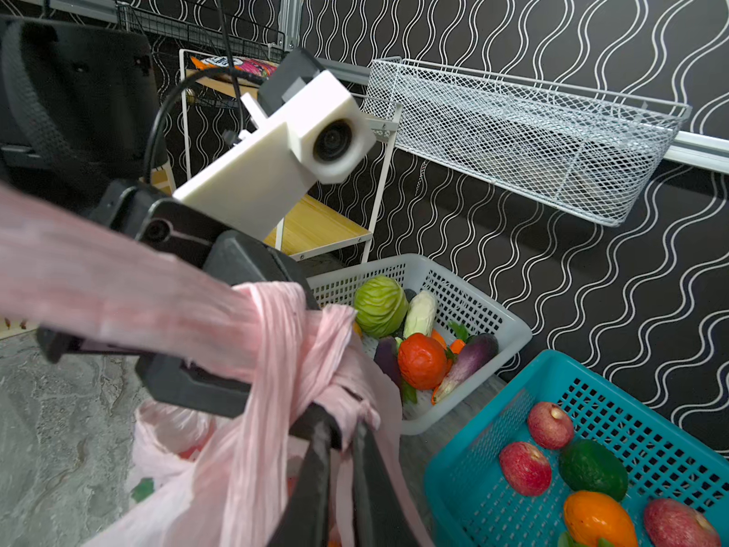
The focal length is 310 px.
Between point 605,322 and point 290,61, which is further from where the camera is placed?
point 605,322

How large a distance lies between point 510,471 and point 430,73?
49.7 cm

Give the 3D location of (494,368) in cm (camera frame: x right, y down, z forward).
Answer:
(16.9, 11.8, 42.1)

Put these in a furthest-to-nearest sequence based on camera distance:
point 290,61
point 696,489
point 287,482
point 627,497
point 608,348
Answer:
1. point 608,348
2. point 627,497
3. point 696,489
4. point 290,61
5. point 287,482

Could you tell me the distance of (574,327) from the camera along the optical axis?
516 millimetres

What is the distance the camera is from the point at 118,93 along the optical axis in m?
0.127

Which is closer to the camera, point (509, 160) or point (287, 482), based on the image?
point (287, 482)

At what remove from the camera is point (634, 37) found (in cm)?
40.5

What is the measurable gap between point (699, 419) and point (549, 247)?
27.5 centimetres

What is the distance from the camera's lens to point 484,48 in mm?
511

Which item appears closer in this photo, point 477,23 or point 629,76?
point 629,76

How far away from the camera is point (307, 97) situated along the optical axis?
4.77 inches

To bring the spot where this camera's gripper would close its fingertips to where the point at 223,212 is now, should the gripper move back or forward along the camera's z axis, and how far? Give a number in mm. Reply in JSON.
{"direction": "forward", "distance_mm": 41}

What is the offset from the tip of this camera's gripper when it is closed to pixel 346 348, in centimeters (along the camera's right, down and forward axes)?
(0.2, -2.4, 0.8)

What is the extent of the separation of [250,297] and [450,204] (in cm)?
57.0

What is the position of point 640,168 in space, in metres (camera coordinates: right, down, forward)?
(0.274, -0.098, 0.325)

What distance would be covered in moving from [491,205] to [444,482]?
0.424m

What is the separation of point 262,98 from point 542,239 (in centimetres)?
51.1

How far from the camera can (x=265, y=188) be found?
13.9cm

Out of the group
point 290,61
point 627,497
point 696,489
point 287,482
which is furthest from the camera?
point 627,497

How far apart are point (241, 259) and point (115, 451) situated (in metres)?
0.358

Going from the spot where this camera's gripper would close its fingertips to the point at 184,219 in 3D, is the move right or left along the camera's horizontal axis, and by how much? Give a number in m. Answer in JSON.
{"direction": "left", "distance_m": 0.055}

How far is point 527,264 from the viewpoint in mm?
542

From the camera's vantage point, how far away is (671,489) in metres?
0.416

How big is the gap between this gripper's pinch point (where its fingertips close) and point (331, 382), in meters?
0.016

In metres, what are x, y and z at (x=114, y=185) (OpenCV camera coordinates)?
(-0.087, -0.029, 0.099)

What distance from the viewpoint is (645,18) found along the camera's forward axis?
1.296ft
